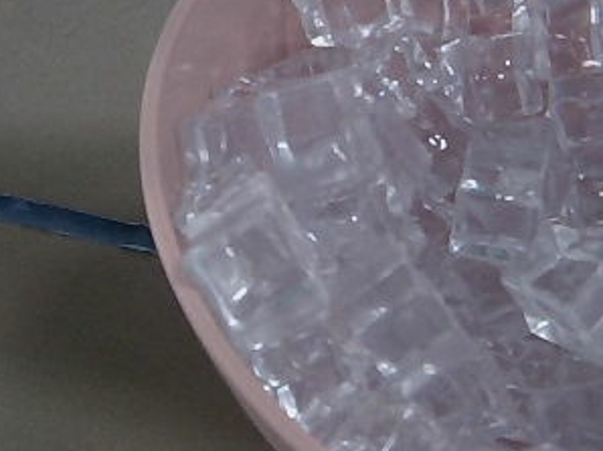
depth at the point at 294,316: 7.5 inches
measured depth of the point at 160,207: 7.6 inches
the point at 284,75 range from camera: 9.7 inches
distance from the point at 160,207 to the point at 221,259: 0.6 inches
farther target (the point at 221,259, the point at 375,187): the point at 375,187
